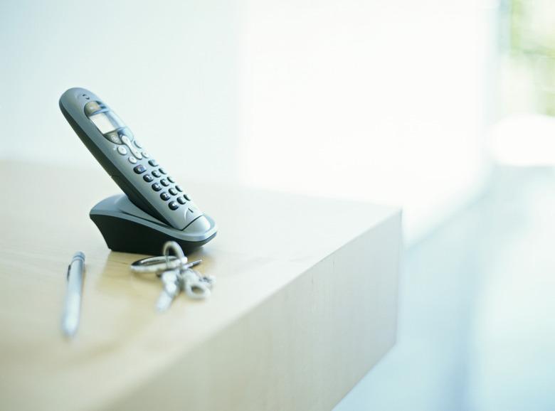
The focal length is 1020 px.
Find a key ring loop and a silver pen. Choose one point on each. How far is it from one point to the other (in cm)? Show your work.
Key ring loop: pixel (157, 264), depth ≈ 68.2 cm
Silver pen: pixel (73, 295), depth ≈ 62.1 cm
Gap across the image ≈ 4.7 cm
Depth gap = 68.2 - 62.1 = 6.1 cm
Distance = sqrt(gap across the image^2 + depth gap^2) = sqrt(4.7^2 + 6.1^2) = 7.7 cm
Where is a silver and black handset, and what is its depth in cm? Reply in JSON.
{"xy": [134, 181], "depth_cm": 70.5}
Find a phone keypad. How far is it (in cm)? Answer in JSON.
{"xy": [154, 175], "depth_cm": 72.1}
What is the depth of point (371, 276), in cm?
79.9
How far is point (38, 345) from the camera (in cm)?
56.4
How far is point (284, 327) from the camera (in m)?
0.66
